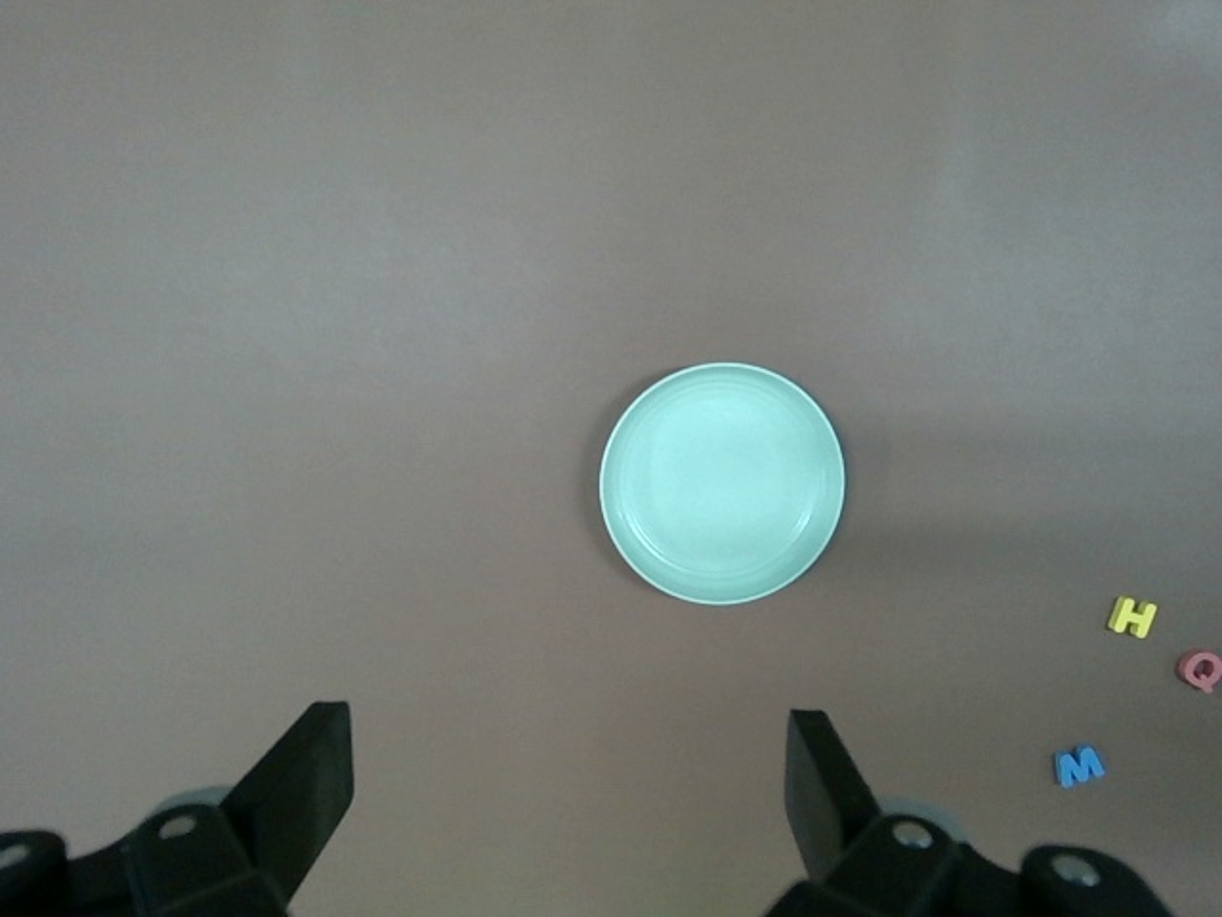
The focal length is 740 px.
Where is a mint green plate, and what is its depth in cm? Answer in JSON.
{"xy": [722, 463], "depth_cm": 61.8}
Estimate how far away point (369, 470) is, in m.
0.62
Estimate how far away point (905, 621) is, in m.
0.64
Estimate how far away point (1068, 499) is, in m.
0.63
